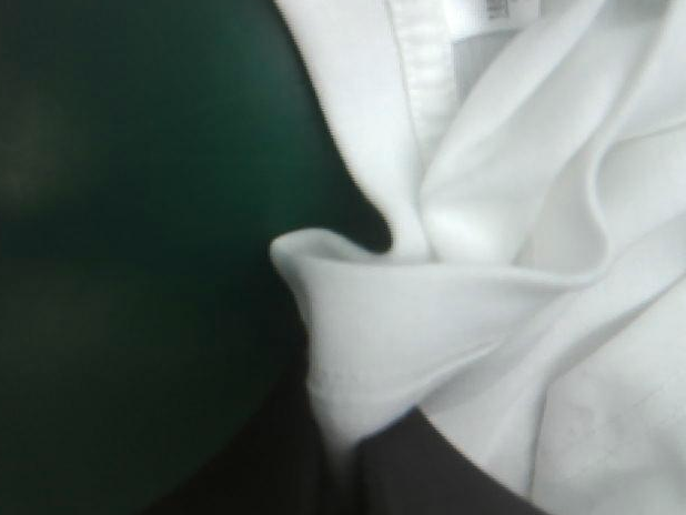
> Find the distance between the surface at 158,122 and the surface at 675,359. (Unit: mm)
119mm
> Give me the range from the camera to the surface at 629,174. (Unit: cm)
11.4cm
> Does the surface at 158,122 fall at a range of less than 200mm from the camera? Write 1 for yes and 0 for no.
1
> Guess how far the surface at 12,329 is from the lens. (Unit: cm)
10.4cm
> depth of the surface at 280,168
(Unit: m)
0.100m
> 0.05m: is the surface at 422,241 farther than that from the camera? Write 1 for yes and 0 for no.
1
